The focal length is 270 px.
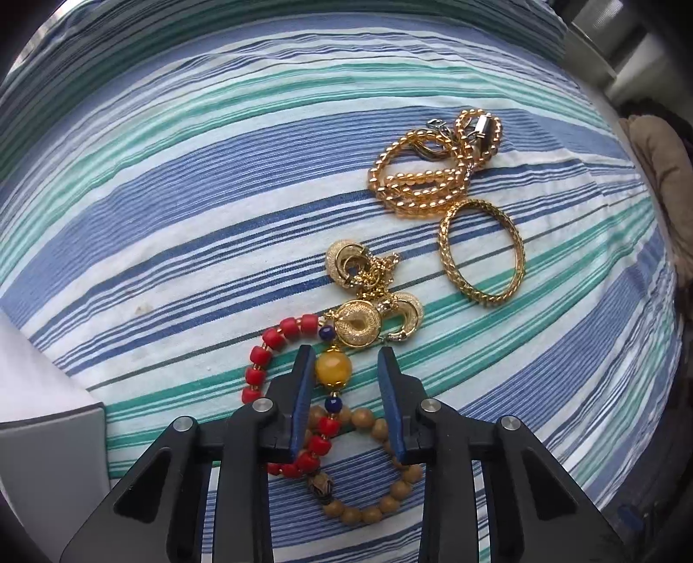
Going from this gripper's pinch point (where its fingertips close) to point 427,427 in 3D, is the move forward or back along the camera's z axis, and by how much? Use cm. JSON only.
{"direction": "back", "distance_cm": 6.0}

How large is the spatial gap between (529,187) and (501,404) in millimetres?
167

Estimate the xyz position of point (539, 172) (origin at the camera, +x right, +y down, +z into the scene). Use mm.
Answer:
(173, -102, 175)

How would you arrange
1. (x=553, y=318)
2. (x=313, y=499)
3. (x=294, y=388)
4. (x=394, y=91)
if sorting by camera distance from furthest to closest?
1. (x=394, y=91)
2. (x=553, y=318)
3. (x=313, y=499)
4. (x=294, y=388)

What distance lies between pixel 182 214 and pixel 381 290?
0.396ft

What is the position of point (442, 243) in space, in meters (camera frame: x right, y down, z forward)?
(0.055, -0.024, 0.143)

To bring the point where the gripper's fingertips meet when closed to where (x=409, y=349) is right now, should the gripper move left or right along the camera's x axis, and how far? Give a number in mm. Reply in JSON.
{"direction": "right", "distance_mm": 34}

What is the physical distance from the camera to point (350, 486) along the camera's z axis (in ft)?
0.38

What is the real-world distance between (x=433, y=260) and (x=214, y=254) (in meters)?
0.12

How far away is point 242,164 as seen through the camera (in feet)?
0.47

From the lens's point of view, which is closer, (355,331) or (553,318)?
(355,331)

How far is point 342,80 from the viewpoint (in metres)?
0.17

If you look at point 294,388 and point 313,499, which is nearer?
point 294,388

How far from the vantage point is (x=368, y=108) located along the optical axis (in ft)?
0.53

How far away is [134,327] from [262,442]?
0.359 ft

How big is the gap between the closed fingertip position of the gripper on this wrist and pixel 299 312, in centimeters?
3.1

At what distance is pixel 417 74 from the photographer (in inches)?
7.06

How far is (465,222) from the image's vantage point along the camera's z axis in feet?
0.50

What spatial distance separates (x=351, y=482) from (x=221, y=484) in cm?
9.7

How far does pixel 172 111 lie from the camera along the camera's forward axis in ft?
0.47

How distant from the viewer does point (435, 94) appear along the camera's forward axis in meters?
0.18

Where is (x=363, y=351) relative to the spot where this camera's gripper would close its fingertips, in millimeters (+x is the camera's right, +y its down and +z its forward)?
(9, -3, 0)

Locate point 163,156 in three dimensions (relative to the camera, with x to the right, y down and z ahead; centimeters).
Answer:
(-12.4, -8.9, 13.7)

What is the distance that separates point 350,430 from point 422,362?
0.05m

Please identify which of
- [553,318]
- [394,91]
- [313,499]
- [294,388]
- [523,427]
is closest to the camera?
[523,427]

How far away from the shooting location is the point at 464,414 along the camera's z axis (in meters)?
0.13

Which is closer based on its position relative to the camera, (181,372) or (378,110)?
(181,372)
